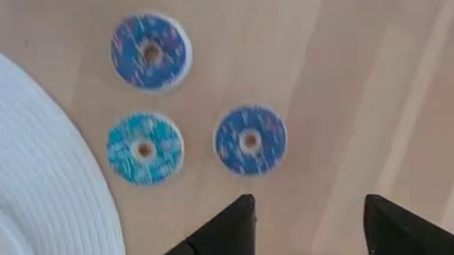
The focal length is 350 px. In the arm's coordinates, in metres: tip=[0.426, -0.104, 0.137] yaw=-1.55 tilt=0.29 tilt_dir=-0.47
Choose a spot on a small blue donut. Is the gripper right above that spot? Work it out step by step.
Small blue donut: at (250, 139)
Going straight down, the gripper lands at: (258, 163)
Offset right in the picture ~ -0.006 m
Offset up in the picture ~ 0.017 m
Picture right, in the arm's axes = (cos(yaw), sin(yaw)) = (cos(-1.55), sin(-1.55)) = (0.021, -1.000)
Picture up, in the arm's axes = (-sin(yaw), cos(yaw)) = (1.000, 0.021)
Move = offset right * picture right + offset up * picture up = -0.006 * (0.021, -1.000) + 0.017 * (1.000, 0.021) = (0.017, 0.006) m
New position = tip + move = (0.426, -0.104) + (0.017, 0.006) = (0.443, -0.098) m
Distance to move = sqrt(0.017**2 + 0.006**2) = 0.018 m
Lined up (within 0.02 m)? 0.018 < 0.02, so yes
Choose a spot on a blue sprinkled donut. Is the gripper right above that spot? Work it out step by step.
Blue sprinkled donut: at (144, 138)
Going straight down, the gripper lands at: (258, 163)
Offset right in the picture ~ -0.074 m
Offset up in the picture ~ 0.018 m
Picture right, in the arm's axes = (cos(yaw), sin(yaw)) = (cos(-1.55), sin(-1.55)) = (0.021, -1.000)
Picture up, in the arm's axes = (-sin(yaw), cos(yaw)) = (1.000, 0.021)
Move = offset right * picture right + offset up * picture up = -0.074 * (0.021, -1.000) + 0.018 * (1.000, 0.021) = (0.016, 0.074) m
New position = tip + move = (0.426, -0.104) + (0.016, 0.074) = (0.442, -0.030) m
Distance to move = sqrt(0.016**2 + 0.074**2) = 0.076 m
Lined up (within 0.02 m)? 0.076 >= 0.02, so no
